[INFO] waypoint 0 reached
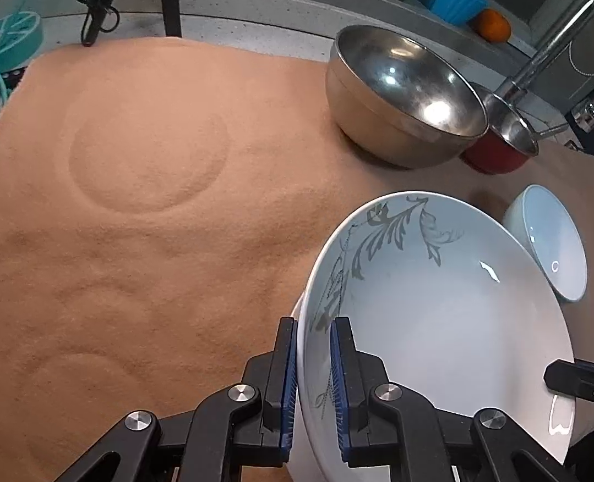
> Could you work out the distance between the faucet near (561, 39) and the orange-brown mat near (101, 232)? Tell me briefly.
Around 0.510 metres.
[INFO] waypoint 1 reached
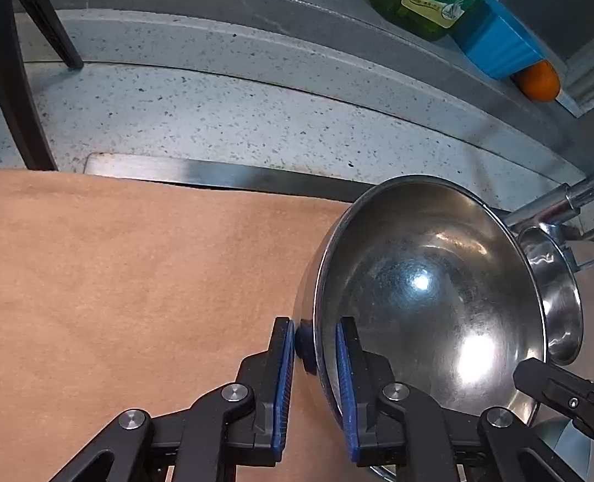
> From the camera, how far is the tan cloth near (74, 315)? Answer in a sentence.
The camera is 0.132 metres from the tan cloth near (74, 315).
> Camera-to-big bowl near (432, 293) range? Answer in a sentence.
Its depth is about 0.165 metres.
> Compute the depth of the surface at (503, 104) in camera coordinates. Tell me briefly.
Approximately 0.324 metres.
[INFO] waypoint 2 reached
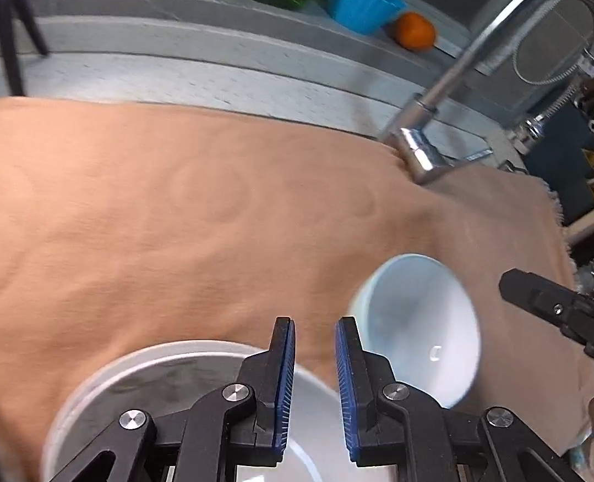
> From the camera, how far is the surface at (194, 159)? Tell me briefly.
Approximately 0.265 metres.
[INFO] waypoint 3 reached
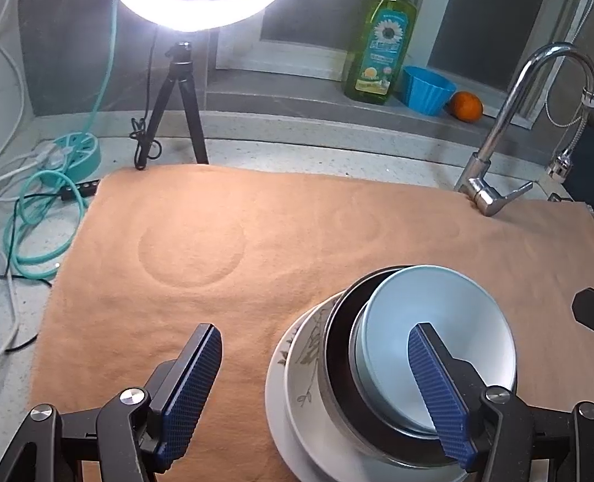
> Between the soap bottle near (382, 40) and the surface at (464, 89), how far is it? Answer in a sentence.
They're about 0.324 metres apart.
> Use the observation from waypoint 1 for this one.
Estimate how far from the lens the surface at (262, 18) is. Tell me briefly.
0.225 metres from the camera.
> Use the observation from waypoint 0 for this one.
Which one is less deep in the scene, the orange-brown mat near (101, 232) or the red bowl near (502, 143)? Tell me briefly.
the orange-brown mat
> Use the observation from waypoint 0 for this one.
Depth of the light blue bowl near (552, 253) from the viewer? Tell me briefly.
Looks like 0.255 metres.
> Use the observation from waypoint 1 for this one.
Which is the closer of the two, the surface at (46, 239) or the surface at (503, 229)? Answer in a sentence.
The surface at (46, 239) is closer.
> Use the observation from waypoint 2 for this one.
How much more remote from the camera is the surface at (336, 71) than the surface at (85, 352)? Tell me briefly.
About 0.261 metres.
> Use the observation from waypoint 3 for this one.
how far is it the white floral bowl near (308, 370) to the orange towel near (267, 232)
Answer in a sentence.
The distance is about 0.179 metres.
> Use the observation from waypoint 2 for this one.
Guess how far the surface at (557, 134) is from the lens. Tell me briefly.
Somewhere near 0.483 metres.
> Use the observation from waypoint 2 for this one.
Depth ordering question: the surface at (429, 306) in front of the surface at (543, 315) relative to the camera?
no
